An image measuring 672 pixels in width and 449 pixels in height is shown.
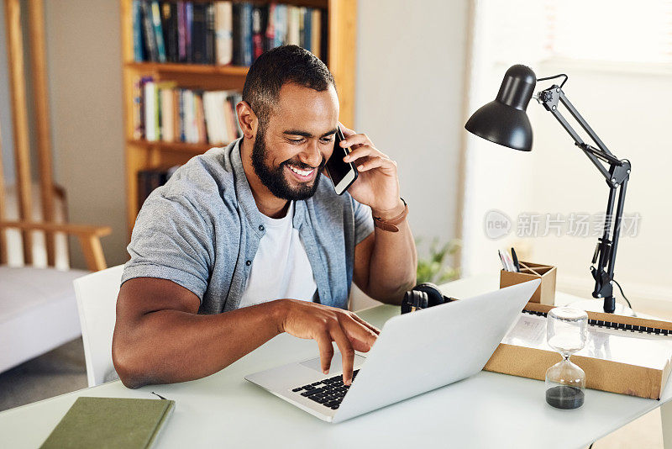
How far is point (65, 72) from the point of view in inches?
146

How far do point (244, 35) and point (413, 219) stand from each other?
1082 mm

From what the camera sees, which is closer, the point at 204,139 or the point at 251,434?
the point at 251,434

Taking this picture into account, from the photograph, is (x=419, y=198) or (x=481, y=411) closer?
(x=481, y=411)

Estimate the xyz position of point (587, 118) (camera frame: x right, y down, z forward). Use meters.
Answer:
(1.35, -0.57, 3.90)

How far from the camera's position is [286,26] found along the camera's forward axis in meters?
3.04

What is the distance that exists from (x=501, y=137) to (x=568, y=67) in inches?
106

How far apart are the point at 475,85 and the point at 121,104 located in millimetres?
1787

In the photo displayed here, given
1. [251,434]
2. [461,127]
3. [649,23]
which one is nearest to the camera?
[251,434]

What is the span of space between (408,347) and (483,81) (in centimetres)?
226

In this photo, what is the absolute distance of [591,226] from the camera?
215cm

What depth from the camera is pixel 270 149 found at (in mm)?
1516

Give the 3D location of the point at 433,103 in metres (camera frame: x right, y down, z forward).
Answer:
(0.41, -0.51, 3.09)

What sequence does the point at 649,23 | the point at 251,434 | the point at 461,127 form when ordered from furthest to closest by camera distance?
the point at 649,23 → the point at 461,127 → the point at 251,434

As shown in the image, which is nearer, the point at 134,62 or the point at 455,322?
the point at 455,322

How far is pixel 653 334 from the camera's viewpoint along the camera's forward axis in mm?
1391

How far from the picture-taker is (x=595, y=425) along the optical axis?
109cm

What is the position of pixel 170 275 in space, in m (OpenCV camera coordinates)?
(-0.29, 0.09, 1.28)

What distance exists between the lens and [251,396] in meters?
1.17

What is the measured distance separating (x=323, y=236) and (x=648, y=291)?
274 centimetres

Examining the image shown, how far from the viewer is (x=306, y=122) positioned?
146 cm

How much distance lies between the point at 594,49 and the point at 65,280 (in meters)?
2.85

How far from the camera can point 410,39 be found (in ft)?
10.1
